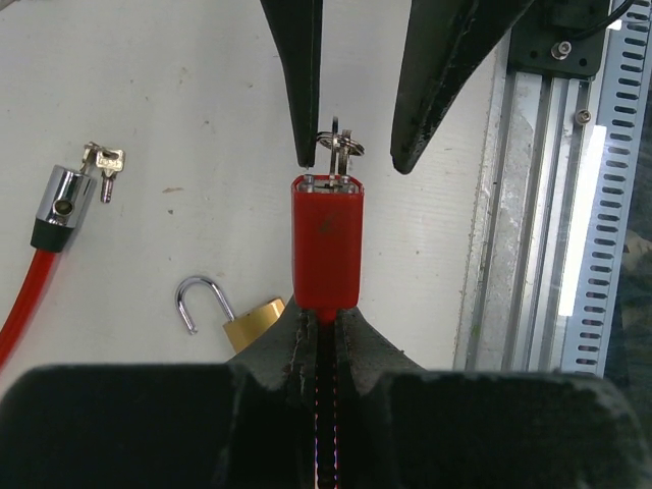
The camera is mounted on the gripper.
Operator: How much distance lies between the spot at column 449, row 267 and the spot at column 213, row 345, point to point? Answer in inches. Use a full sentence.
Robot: A string stretched from the spot at column 449, row 267 to the spot at column 213, row 345 would measure 8 in.
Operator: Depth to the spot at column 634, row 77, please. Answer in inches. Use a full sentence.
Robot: The camera sees the spot at column 634, row 77 at a depth of 12 in.
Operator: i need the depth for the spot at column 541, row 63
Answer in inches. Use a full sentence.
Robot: The camera depth at the spot at column 541, row 63 is 12 in.
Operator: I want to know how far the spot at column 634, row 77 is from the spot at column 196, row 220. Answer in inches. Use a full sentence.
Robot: Going straight from the spot at column 634, row 77 to the spot at column 196, row 220 covers 14 in.
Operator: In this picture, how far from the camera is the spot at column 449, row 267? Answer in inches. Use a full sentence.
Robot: The spot at column 449, row 267 has a depth from the camera of 12 in.
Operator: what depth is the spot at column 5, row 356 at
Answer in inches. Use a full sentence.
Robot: The depth of the spot at column 5, row 356 is 12 in.
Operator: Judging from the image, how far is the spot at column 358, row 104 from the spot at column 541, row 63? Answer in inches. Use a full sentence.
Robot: The distance from the spot at column 358, row 104 to the spot at column 541, row 63 is 6 in.
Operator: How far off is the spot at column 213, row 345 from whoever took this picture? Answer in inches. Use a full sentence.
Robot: The distance from the camera to the spot at column 213, row 345 comes out to 12 in.
